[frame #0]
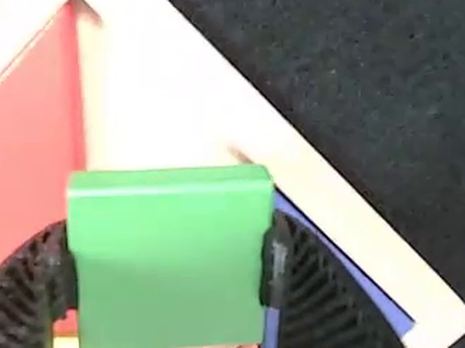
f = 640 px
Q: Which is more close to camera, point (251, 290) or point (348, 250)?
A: Point (251, 290).
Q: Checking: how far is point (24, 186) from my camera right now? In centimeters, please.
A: 13.5cm.
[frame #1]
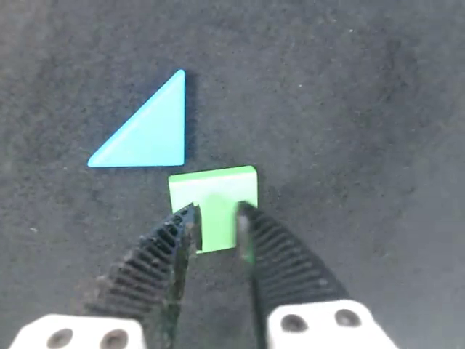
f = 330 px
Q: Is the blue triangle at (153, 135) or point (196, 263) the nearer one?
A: The blue triangle at (153, 135).
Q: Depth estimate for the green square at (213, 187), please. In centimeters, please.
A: 13.3cm.
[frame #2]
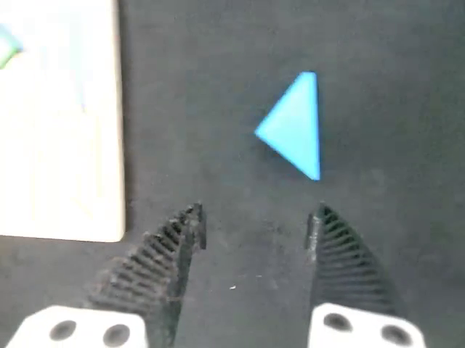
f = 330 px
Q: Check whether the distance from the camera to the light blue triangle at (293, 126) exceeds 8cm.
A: Yes.
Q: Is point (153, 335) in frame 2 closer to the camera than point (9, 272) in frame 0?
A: Yes.
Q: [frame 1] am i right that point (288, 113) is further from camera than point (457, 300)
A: No.
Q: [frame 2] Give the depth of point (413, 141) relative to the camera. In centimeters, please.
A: 15.6cm.
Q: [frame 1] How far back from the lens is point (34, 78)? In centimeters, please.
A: 11.2cm.
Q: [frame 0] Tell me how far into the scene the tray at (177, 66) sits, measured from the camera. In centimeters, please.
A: 13.3cm.
